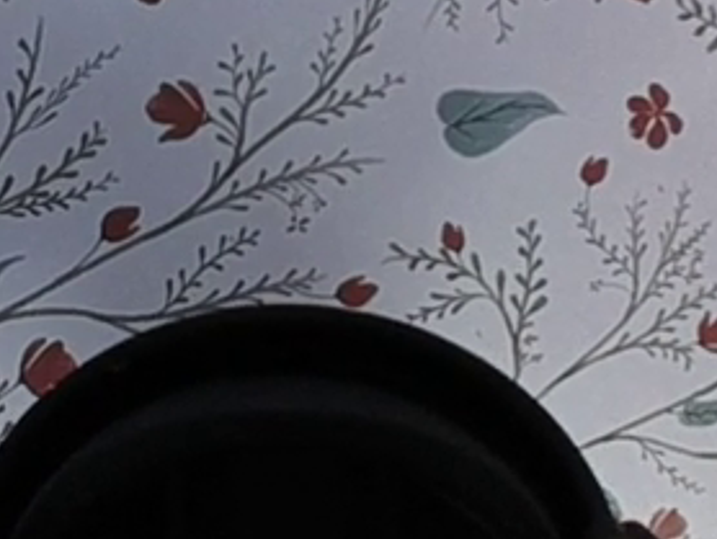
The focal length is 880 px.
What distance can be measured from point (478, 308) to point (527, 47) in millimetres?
70

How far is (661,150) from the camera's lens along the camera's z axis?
22.6 centimetres

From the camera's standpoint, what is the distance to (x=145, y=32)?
22.0cm

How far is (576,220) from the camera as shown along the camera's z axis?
0.731 feet

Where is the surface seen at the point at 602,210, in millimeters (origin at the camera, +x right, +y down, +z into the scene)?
(64, -14, 223)

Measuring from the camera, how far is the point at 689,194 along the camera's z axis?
225 millimetres

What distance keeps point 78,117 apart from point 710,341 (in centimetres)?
17.7

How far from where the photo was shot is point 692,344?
0.222 meters

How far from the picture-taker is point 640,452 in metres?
0.220

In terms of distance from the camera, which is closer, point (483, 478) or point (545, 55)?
point (483, 478)

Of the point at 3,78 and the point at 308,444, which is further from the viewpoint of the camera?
the point at 3,78

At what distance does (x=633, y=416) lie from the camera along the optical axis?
0.220 metres

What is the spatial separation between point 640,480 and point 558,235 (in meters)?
0.068

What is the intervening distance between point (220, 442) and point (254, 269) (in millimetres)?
125

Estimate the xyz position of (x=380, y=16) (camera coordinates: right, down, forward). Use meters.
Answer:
(0.006, -0.066, 0.224)

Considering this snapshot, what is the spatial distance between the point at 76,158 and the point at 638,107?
149 millimetres

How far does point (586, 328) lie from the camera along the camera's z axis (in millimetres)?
221

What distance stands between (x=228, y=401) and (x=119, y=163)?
5.31 inches

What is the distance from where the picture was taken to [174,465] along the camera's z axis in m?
0.094

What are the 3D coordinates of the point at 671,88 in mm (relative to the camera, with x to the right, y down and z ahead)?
(86, -47, 227)
